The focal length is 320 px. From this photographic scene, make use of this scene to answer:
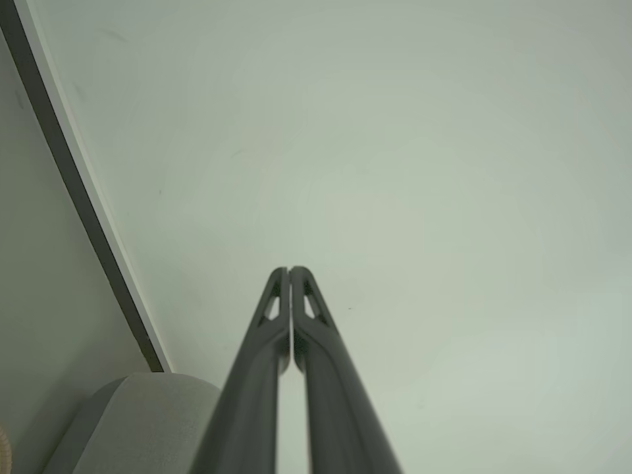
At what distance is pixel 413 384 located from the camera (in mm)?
981

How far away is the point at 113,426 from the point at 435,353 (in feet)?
2.62

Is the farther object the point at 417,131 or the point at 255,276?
the point at 255,276

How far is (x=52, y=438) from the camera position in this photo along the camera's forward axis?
1.767ft

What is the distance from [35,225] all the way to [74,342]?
265 millimetres

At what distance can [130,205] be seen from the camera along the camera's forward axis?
652 mm

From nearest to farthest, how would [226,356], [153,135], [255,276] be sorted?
[153,135] → [255,276] → [226,356]

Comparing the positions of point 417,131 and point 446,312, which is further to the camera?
point 446,312

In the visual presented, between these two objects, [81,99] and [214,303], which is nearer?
[81,99]

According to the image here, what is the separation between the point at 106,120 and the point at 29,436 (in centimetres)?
59.6

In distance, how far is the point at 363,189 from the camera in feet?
2.17

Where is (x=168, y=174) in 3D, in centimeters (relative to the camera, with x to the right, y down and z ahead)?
(-29.6, -12.7, 62.1)

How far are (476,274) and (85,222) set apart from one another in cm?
89.9

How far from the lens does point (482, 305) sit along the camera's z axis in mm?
828

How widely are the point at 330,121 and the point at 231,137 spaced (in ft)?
0.60

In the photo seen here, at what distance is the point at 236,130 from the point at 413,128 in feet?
1.05

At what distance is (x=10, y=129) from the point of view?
0.49m

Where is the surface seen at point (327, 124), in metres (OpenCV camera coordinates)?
(0.019, -0.204, 0.593)

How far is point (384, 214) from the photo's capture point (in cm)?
69.2

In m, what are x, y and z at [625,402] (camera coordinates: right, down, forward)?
(1.003, 0.537, 1.063)

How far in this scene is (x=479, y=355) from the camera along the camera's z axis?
36.22 inches

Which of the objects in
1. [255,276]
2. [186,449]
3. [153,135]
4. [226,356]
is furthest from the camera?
[226,356]

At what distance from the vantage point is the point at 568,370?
0.96 m
